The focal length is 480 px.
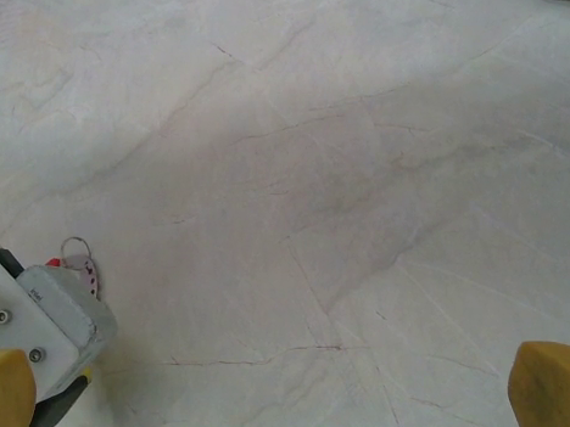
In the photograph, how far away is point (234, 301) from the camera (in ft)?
0.80

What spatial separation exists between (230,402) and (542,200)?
0.16 m

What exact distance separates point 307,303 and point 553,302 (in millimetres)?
98

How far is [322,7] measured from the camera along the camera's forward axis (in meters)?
0.27

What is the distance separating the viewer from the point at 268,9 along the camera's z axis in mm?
291

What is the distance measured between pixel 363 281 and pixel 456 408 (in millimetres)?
59

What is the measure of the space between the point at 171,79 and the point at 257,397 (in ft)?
0.71

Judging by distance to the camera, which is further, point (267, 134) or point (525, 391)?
point (267, 134)

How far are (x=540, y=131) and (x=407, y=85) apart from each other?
6.2 cm

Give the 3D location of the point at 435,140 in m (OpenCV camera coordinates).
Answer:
(0.064, -0.031, 0.207)

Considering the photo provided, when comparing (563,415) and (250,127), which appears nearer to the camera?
(563,415)

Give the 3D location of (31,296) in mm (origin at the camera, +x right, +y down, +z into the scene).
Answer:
(-98, 32, 180)

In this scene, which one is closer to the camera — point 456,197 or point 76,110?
point 456,197

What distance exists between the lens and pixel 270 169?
10.01 inches

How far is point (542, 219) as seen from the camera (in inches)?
6.91

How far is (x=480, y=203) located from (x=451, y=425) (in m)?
0.08

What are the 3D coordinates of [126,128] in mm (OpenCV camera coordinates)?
(-117, -63, 345)

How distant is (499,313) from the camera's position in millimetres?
176

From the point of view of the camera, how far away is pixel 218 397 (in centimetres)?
23.4

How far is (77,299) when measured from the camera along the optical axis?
18.7 cm

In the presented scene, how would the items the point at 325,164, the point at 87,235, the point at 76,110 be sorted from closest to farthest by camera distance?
the point at 325,164
the point at 87,235
the point at 76,110

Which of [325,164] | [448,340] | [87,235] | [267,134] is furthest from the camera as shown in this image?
[87,235]

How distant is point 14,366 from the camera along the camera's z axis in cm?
8.8
